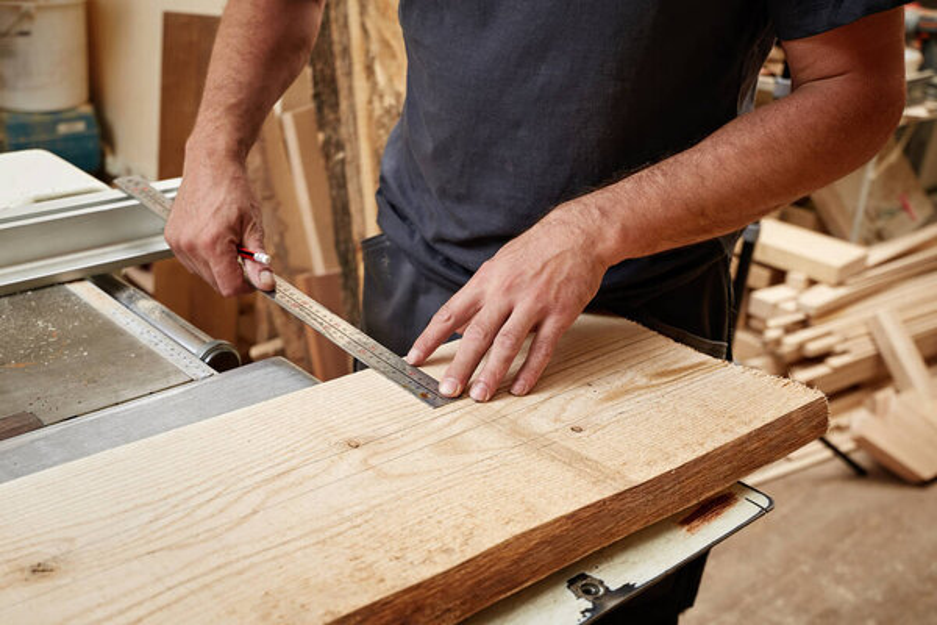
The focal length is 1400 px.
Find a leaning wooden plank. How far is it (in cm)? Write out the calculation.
Pixel: (311, 186)
Opposite edges: (297, 110), (327, 272)
Span in the image = √((327 - 297)² + (272 - 110)²) = 165 px
Actual span ≈ 26.3 cm
Depth = focal length · actual span / span in the image = 1400 · 26.3 / 165 = 223.2 cm
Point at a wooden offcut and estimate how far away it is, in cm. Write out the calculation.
Pixel: (808, 252)
Opposite edges: (758, 239), (864, 267)
Span in the image = √((864 - 758)² + (267 - 239)²) = 110 px
Actual span ≈ 19.0 cm
Depth = focal length · actual span / span in the image = 1400 · 19.0 / 110 = 241.8 cm
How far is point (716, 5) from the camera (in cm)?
133.9
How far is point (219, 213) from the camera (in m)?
1.450
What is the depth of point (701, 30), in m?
1.348
